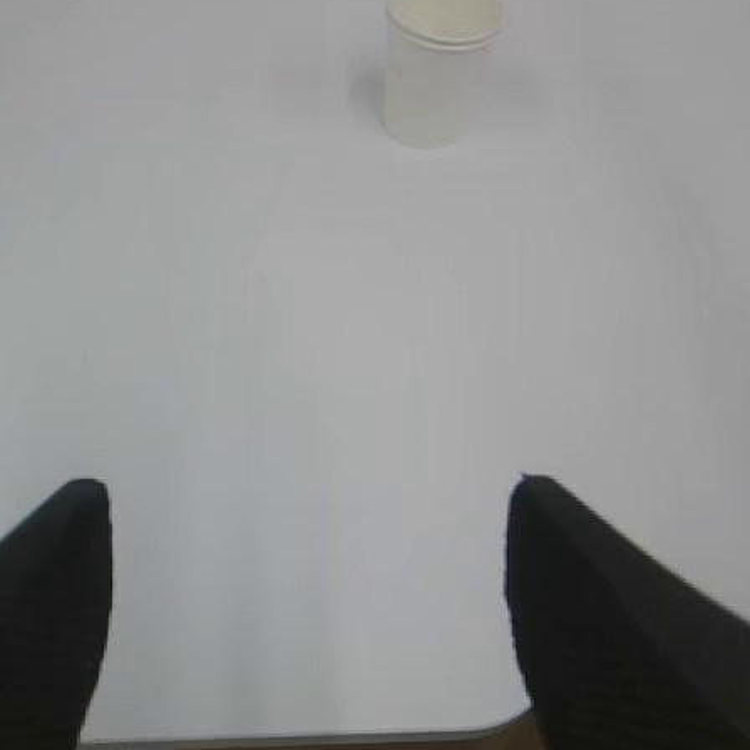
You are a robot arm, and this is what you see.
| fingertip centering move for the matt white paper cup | 84 mm to the right, 66 mm up |
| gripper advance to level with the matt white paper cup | 422 mm |
